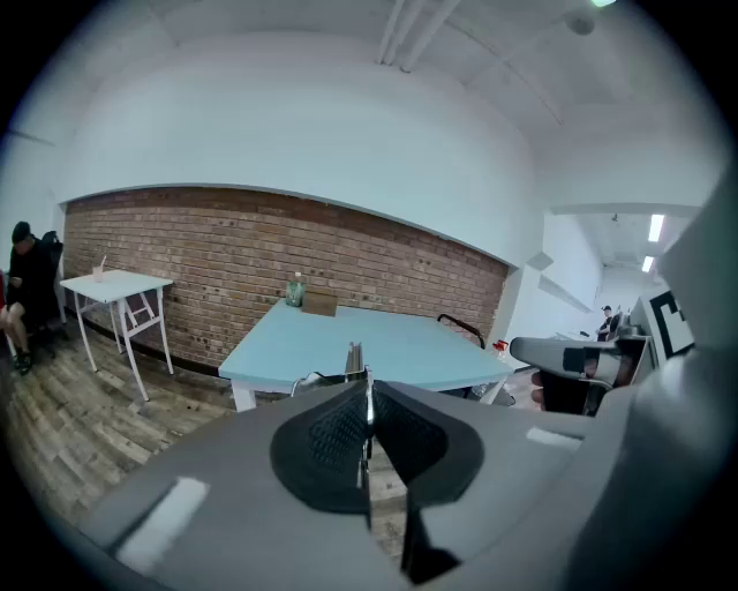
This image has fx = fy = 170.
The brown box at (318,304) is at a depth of 92.0 cm.
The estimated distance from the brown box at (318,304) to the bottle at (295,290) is 16.1 cm.
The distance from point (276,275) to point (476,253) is 166.2 cm.
